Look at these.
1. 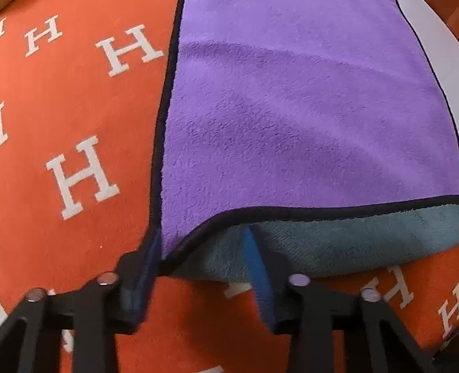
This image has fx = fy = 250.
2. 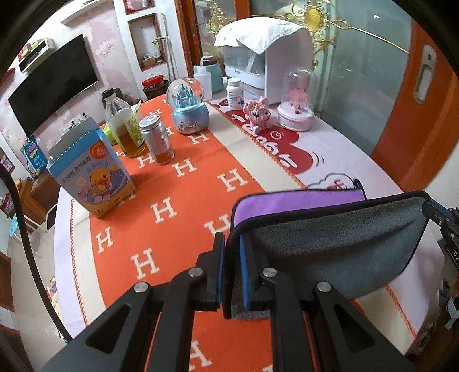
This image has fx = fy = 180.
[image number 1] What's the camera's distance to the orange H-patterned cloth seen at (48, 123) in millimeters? approx. 147 millimeters
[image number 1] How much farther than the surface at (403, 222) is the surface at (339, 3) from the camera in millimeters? approx. 46 millimeters
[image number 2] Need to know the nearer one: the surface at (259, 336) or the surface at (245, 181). the surface at (259, 336)
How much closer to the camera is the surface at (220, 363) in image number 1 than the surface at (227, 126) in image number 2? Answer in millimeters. 333 millimeters
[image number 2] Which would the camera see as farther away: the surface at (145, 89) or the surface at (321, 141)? the surface at (145, 89)
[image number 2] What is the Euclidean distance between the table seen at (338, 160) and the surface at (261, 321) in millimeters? approx. 384 millimeters
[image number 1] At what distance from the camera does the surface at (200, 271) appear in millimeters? approx. 122 millimeters
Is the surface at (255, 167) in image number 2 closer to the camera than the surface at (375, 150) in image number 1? no
